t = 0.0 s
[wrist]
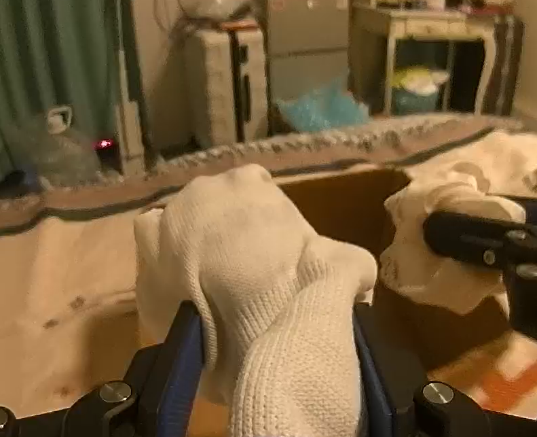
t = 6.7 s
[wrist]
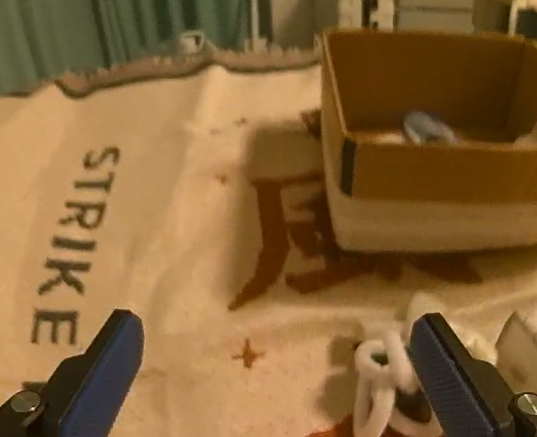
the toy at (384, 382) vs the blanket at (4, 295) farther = The blanket
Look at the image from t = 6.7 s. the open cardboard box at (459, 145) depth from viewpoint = 216 millimeters
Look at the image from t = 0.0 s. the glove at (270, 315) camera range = 115 millimeters
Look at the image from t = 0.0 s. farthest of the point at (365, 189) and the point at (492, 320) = The point at (365, 189)
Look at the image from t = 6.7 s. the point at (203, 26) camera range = 1962 millimeters
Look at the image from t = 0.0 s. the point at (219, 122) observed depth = 1725 millimeters
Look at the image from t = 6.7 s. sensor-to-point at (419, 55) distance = 356 millimeters
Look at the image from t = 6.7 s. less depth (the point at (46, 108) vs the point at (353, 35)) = The point at (353, 35)
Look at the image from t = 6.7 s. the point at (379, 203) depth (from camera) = 248 millimeters
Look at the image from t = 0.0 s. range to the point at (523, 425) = 66 millimeters
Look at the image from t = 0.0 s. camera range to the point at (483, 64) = 1979 millimeters
